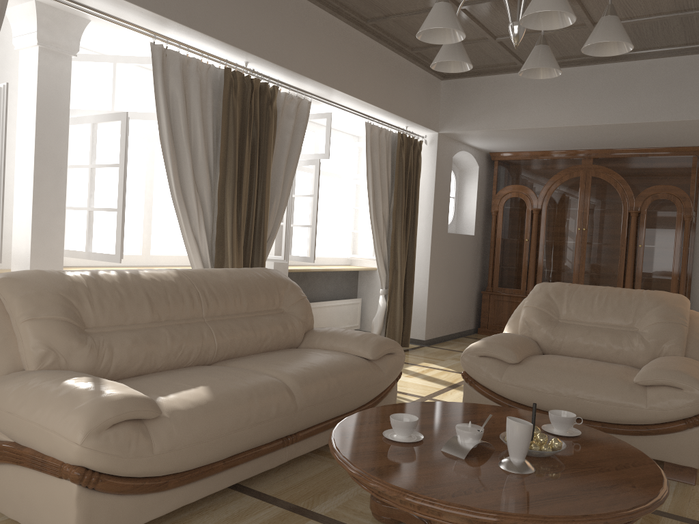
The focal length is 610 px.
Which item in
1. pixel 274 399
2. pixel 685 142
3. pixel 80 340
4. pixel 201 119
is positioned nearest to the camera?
pixel 80 340

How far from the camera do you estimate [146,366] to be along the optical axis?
265 cm

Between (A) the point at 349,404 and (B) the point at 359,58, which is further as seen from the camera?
(B) the point at 359,58

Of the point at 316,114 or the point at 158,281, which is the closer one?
the point at 158,281

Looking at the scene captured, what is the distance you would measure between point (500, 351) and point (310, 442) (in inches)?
50.5

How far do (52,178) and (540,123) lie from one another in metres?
4.38

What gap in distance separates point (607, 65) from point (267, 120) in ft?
10.8

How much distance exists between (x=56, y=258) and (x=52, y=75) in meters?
1.05

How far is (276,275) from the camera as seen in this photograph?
145 inches

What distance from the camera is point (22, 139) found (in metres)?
3.47

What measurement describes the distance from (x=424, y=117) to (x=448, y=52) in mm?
3949

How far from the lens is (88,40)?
13.0ft

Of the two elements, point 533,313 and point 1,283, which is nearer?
point 1,283

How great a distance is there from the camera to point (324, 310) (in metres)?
6.32

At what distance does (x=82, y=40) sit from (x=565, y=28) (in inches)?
143

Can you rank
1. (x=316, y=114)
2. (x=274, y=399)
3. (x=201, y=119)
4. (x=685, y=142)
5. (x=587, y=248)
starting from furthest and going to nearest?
(x=587, y=248) → (x=685, y=142) → (x=316, y=114) → (x=201, y=119) → (x=274, y=399)

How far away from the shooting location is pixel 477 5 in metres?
4.46

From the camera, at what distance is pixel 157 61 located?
11.9ft

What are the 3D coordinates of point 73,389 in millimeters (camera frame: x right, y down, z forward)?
(-917, 423, 2011)

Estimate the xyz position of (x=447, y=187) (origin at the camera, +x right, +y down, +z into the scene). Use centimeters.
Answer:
(110, -84, 677)

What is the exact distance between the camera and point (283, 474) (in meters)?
2.81

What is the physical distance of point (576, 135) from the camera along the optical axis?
6174mm

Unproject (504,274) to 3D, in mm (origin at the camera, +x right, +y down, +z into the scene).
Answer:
(1938, 158, 7555)
